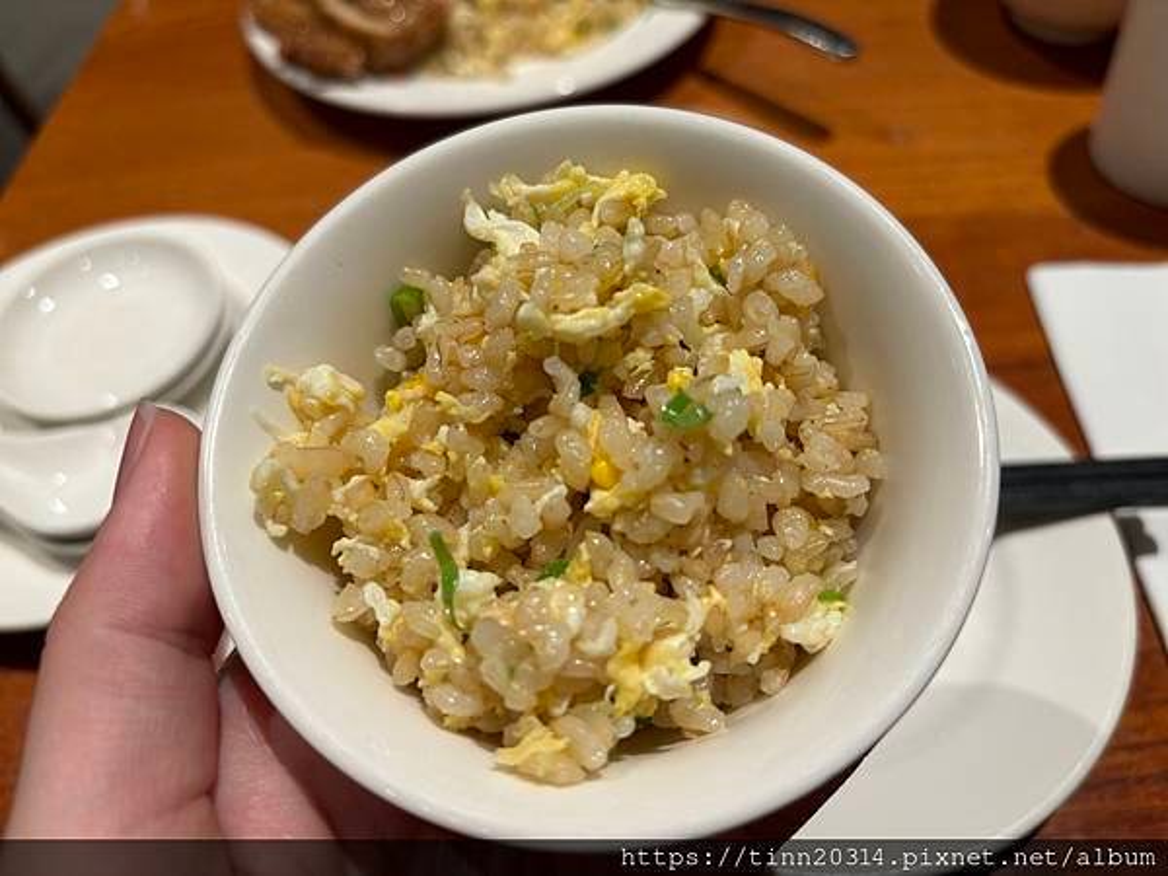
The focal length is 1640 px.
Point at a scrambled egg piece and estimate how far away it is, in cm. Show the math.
Location: (581, 191)
Edge pixels: (491, 189), (664, 191)
Size in the image = √((664 - 491)² + (191 - 189)²) = 173 px
True size ≈ 2.6 cm
Distance from the camera = focal length × true size / size in the image = 1640 × 2.6 / 173 = 24.6 cm
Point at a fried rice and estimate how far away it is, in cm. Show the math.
Location: (590, 472)
Edge pixels: (374, 693), (801, 244)
Size in the image = √((801 - 374)² + (693 - 244)²) = 620 px
True size ≈ 8.9 cm
Distance from the camera = focal length × true size / size in the image = 1640 × 8.9 / 620 = 23.5 cm
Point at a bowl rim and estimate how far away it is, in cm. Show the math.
Location: (742, 799)
Edge pixels: (205, 553), (993, 437)
Size in the image = √((993 - 205)² + (553 - 437)²) = 796 px
True size ≈ 10.6 cm
Distance from the camera = focal length × true size / size in the image = 1640 × 10.6 / 796 = 21.8 cm
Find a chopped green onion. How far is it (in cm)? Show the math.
Location: (444, 571)
Edge pixels: (437, 530), (456, 625)
Size in the image = √((456 - 437)² + (625 - 530)²) = 97 px
True size ≈ 1.4 cm
Distance from the camera = focal length × true size / size in the image = 1640 × 1.4 / 97 = 23.7 cm
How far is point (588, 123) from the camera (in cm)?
25.5
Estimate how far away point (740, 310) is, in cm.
24.3
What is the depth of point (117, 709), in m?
0.246
